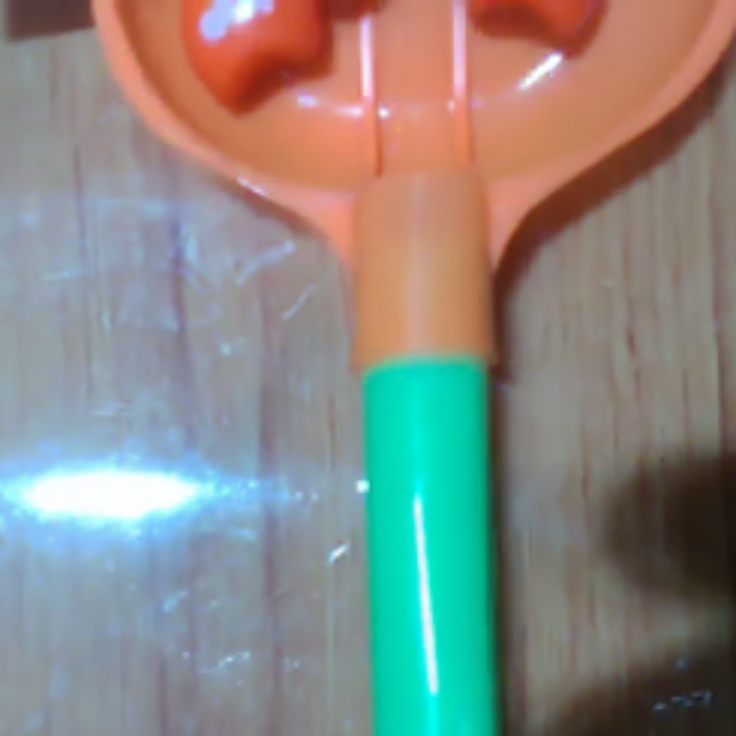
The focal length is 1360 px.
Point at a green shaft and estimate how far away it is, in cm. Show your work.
Position in the image: (425, 395)
Opposite edges: (375, 655), (495, 651)
Apparent span = sqrt((495 - 375)^2 + (655 - 651)^2) = 120 px
Real span: about 1.6 cm
Depth = focal length * real span / apparent span = 1360 * 1.6 / 120 = 18.1 cm
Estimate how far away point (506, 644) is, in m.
0.241
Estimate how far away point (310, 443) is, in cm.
24.3
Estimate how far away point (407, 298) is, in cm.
19.1
